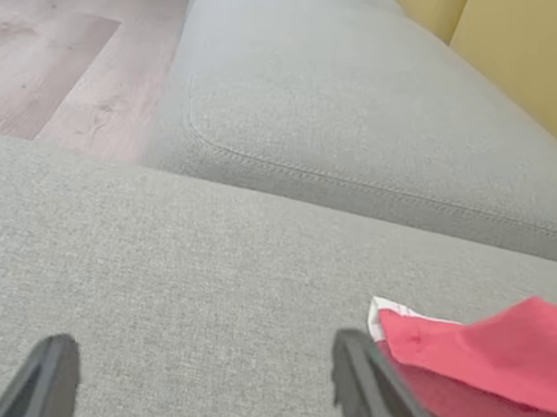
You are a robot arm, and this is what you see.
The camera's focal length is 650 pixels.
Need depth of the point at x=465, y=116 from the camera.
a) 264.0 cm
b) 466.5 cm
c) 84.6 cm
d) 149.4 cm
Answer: c) 84.6 cm
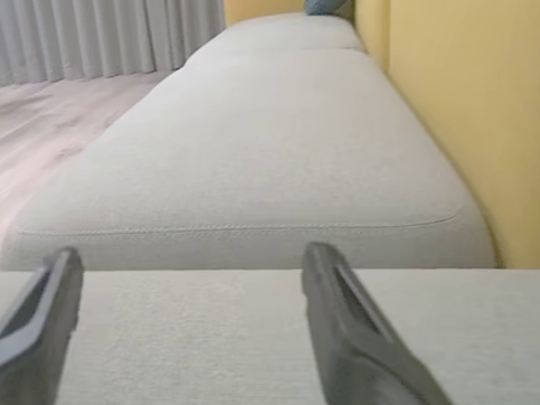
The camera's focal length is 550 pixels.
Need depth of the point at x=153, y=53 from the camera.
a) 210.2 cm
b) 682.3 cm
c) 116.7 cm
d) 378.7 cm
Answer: d) 378.7 cm
